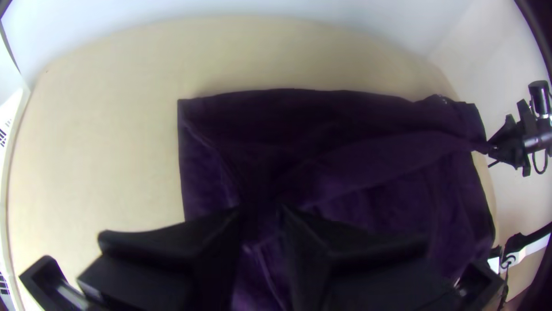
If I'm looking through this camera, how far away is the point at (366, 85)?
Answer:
About 271 millimetres.
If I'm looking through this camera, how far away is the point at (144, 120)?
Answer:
About 177 millimetres.
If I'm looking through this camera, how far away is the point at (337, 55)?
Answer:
About 287 millimetres.
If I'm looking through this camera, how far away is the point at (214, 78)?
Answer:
About 214 millimetres.
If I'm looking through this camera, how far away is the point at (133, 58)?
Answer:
About 206 millimetres.
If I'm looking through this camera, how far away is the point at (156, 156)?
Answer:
About 167 millimetres.
